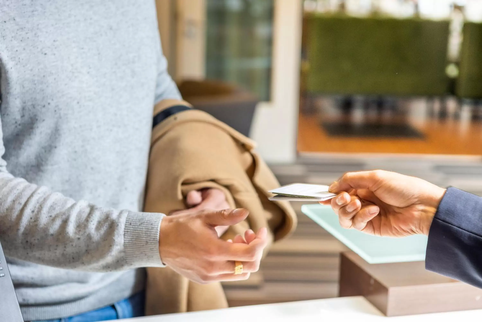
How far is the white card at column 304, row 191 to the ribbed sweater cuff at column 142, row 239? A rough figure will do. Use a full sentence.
The distance separating the white card at column 304, row 191 and the ribbed sweater cuff at column 142, row 239 is roughly 0.21 m.
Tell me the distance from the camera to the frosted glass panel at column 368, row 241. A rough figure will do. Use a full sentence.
The frosted glass panel at column 368, row 241 appears at a camera distance of 1.20 m.
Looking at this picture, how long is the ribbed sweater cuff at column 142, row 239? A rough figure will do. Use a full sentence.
Measured along its longest side, the ribbed sweater cuff at column 142, row 239 is about 0.06 m.
